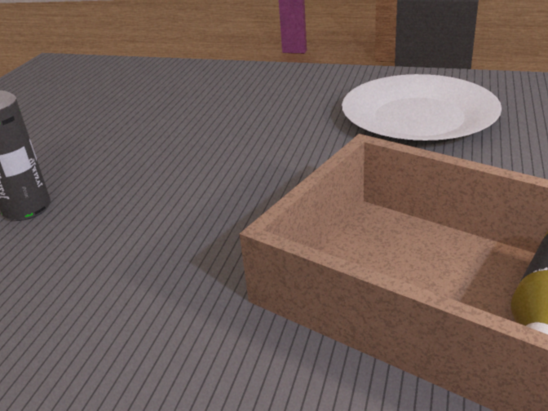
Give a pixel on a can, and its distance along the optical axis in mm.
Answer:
(6,154), 621 mm

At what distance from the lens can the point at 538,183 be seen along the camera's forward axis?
1.694ft

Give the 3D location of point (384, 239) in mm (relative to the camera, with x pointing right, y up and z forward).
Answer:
(109, -33, 585)

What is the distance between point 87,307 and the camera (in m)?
0.541

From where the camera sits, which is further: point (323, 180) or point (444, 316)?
point (323, 180)

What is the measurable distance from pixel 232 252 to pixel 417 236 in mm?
182

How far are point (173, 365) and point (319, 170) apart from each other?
0.220 m

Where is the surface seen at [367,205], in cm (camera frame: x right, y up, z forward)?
(10.0, 0.0, 63.7)

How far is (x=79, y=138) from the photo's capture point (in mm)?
831

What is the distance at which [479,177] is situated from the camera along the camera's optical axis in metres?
0.545

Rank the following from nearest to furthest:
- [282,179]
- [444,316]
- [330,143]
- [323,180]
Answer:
1. [444,316]
2. [323,180]
3. [282,179]
4. [330,143]

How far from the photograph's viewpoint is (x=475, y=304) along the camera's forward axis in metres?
0.501

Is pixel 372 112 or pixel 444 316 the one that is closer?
pixel 444 316

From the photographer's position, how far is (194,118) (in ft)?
2.811

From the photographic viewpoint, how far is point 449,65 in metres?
1.781

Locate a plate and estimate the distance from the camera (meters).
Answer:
(422,107), 0.825 meters

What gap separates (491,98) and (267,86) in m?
0.335

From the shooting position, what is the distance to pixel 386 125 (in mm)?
785

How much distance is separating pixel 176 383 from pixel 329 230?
21.6 centimetres
